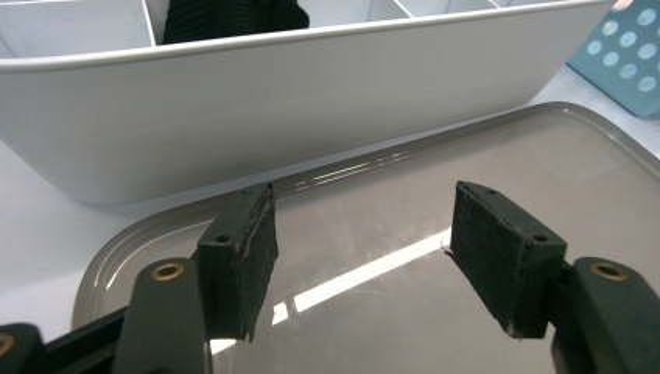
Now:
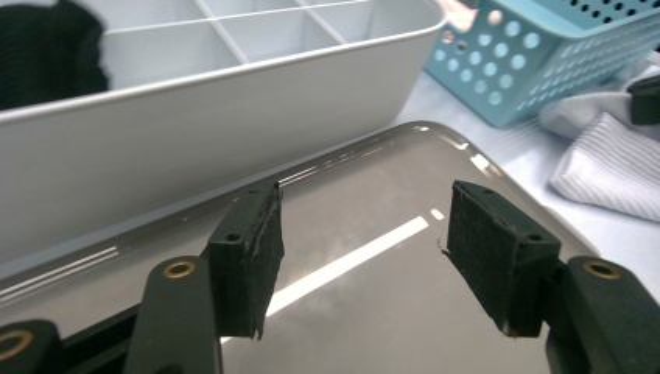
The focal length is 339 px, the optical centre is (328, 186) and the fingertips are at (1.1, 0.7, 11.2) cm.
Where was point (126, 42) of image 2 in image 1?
out of view
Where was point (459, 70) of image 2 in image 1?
[603, 54]
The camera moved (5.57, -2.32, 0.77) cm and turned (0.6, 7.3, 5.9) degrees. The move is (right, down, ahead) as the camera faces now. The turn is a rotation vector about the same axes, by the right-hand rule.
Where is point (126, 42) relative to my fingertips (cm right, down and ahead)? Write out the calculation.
Match in image 1: out of view, so can't triangulate
Depth by eye ≈ 17.2 cm
Right of the camera ≈ -10.4 cm
Down from the camera ≈ -7.4 cm
From the fingertips = (right, down, depth) - fingertips = (-10.4, -7.4, 17.2) - (1.1, 0.7, 11.2) = (-11.5, -8.1, 6.0) cm
Is that point where the fingertips would close? no
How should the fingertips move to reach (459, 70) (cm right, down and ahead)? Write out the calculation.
Match in image 1: (603, 54)
Lens distortion: small
Without the rotation = (603, 54) rotated by (-0.6, -7.3, -5.9) degrees = (524, 46)
Disparity in x = 524 - 459 = 65 px
Pixels from centre = 524 - 328 = 196 px
Depth = (focal length * move right - pixels from centre * move ahead) / disparity = (339 * 5.57 - 196 * 0.77) / 65 = (1888.23 - 150.92) / 65 = 1737.31 / 65 = 26.7 cm
Right of the camera = (x - centre x) * depth / focal length = (459 - 328) * 26.7 / 339 = 10.3 cm
Down from the camera = (y - centre y) * depth / focal length = (70 - 186) * 26.7 / 339 = -9.1 cm
From the fingertips = (right, down, depth) - fingertips = (10.3, -9.1, 26.7) - (1.1, 0.7, 11.2) = (9.2, -9.8, 15.5) cm
Is that point where the fingertips would close? no
